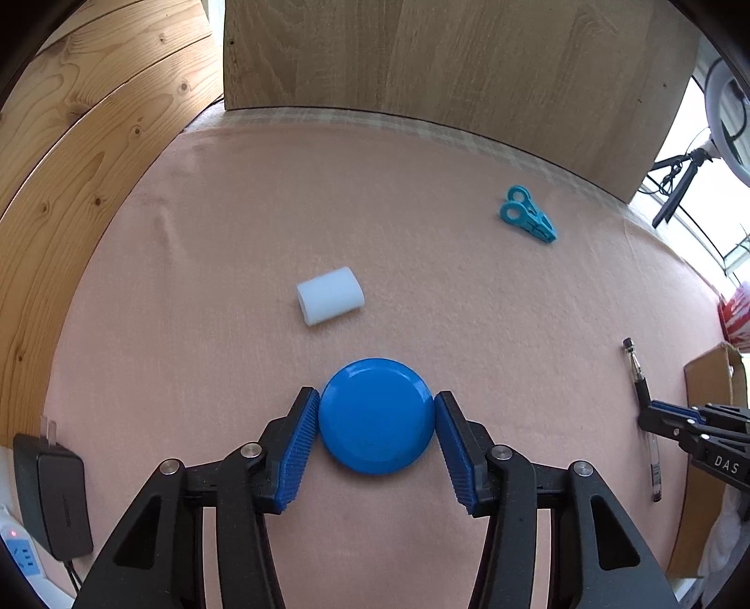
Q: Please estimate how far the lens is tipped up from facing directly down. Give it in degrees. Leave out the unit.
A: 28
